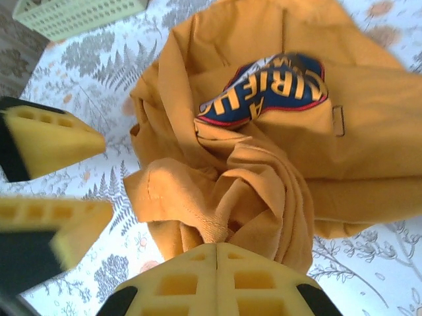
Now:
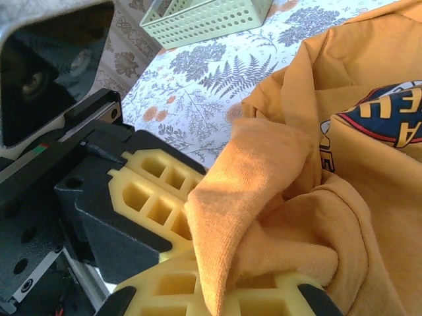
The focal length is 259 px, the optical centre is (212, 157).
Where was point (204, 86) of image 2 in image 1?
[99, 80]
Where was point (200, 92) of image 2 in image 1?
[95, 87]
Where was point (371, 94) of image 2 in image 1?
[237, 74]
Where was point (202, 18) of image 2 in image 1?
[82, 6]
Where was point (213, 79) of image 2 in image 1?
[106, 71]
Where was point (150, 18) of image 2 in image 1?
[24, 7]
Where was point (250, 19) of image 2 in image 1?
[131, 4]
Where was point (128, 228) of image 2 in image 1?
moved
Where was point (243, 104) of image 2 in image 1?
[131, 96]
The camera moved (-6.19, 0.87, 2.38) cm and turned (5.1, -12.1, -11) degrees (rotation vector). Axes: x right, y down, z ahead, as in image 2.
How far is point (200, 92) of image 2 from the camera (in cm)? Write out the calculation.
Same point in image 1: (95, 87)
Lens distortion: small
With the camera's turn undone = (95, 87) rotated by (-5.1, 12.1, 11) degrees = (169, 101)
Parallax in x = 169 − 200 = -31 px
Pixels from centre = 169 − 212 = -43 px
Depth = (focal length × move right − pixels from centre × move ahead) ÷ parallax = (259 × (-6.19) − (-43) × 2.38) ÷ (-31) = (-1603.21 − (-102.34)) ÷ (-31) = -1500.87 ÷ (-31) = 48.4 cm
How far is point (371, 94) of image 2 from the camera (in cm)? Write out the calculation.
Same point in image 1: (237, 74)
Lens distortion: small
With the camera's turn undone = (237, 74) rotated by (-5.1, 12.1, 11) degrees = (307, 107)
Parallax in x = 307 − 371 = -64 px
Pixels from centre = 307 − 212 = 95 px
Depth = (focal length × move right − pixels from centre × move ahead) ÷ parallax = (259 × (-6.19) − 95 × 2.38) ÷ (-64) = (-1603.21 − 226.1) ÷ (-64) = -1829.31 ÷ (-64) = 28.6 cm
